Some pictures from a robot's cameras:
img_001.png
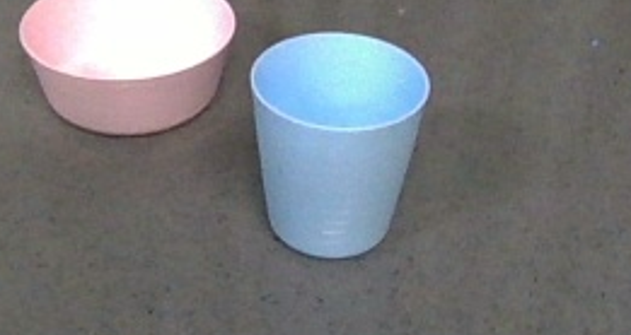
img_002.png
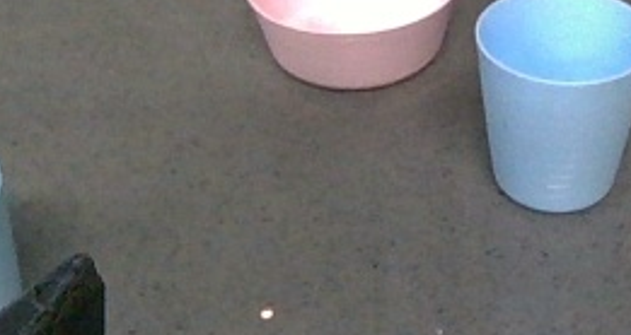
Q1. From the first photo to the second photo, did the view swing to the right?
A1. no

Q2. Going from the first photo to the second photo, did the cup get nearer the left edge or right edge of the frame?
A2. right edge

